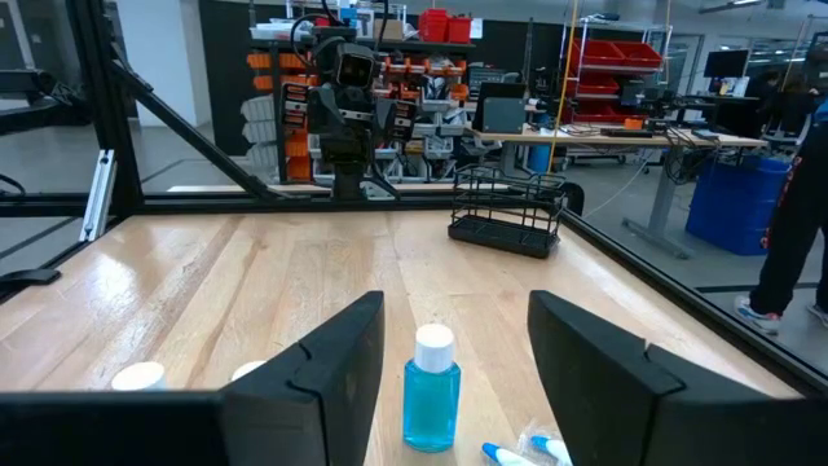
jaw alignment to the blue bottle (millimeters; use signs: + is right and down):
(0, 114)
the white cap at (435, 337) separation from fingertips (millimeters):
156
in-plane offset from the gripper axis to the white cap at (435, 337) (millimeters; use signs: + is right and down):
(1, 95)
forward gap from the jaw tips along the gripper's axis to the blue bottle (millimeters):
115
